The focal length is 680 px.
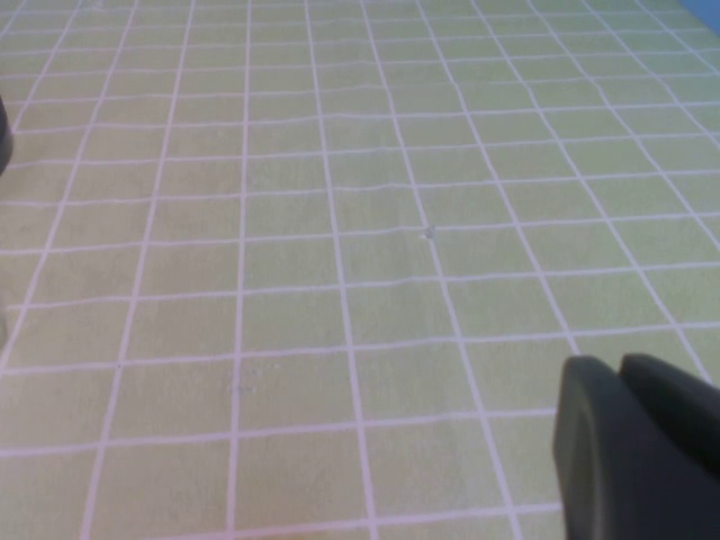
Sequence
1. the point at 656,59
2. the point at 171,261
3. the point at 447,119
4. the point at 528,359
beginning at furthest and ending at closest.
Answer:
the point at 656,59 → the point at 447,119 → the point at 171,261 → the point at 528,359

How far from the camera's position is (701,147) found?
425 mm

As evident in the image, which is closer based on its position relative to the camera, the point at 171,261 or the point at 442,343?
the point at 442,343

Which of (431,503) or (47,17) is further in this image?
(47,17)

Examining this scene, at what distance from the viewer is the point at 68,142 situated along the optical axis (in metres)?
0.426

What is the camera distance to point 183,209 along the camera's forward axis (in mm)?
377

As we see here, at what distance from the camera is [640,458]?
0.083 meters

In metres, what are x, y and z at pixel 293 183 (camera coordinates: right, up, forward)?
(-0.038, 0.058, 0.395)

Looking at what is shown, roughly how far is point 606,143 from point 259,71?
0.246 metres

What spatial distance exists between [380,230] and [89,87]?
0.829 ft

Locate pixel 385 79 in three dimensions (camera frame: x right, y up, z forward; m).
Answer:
(0.020, 0.147, 0.490)

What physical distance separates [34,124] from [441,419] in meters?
0.331

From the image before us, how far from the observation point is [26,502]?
0.820 ft

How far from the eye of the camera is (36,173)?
0.400 meters

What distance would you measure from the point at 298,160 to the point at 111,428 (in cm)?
20.3

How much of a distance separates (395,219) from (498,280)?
0.225 ft

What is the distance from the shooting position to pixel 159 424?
0.274 m

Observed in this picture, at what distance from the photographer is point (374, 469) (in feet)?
0.852

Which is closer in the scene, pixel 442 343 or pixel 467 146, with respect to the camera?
pixel 442 343

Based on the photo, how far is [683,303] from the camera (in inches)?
12.81

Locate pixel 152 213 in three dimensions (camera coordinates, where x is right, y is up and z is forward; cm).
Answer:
(-11.2, 3.9, 37.4)

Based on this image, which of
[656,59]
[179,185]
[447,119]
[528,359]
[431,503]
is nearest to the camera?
[431,503]

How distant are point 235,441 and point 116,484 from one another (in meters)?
0.045
